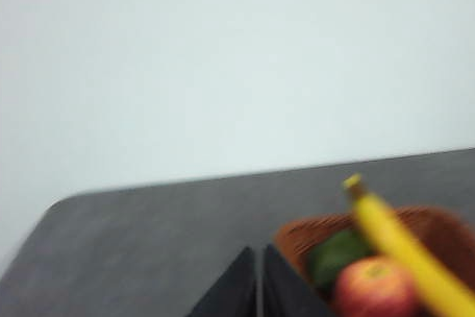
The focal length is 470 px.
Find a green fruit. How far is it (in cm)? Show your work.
Pixel: (346, 247)
Edges: (311, 279), (359, 235)
Size in pixels = √((359 − 311)² + (279 − 235)²) = 65 px
Physical size ≈ 6.6 cm
Depth = focal length × physical size ÷ size in pixels = 470 × 6.6 ÷ 65 = 47.7 cm
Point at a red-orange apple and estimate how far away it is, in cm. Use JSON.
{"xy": [375, 301], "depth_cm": 37.9}
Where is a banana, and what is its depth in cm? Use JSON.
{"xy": [458, 308], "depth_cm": 39.1}
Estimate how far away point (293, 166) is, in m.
0.79
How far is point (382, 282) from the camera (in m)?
0.39
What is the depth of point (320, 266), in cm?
45.1
